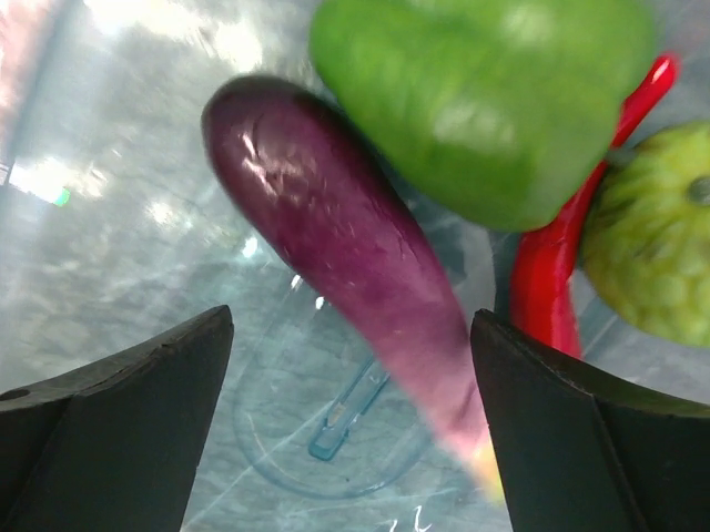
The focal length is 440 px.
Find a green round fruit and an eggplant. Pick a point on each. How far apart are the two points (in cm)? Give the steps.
Green round fruit: pixel (647, 227), depth: about 12.7 cm
Eggplant: pixel (302, 174), depth: about 13.4 cm
Offset across the image: about 10.4 cm
Depth offset = 13.4 - 12.7 = 0.7 cm
Total distance = sqrt(offset across the image^2 + depth offset^2) = sqrt(10.4^2 + 0.7^2) = 10.4 cm
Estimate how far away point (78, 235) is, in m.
0.188
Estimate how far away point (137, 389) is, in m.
0.089
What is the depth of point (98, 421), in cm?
7.7
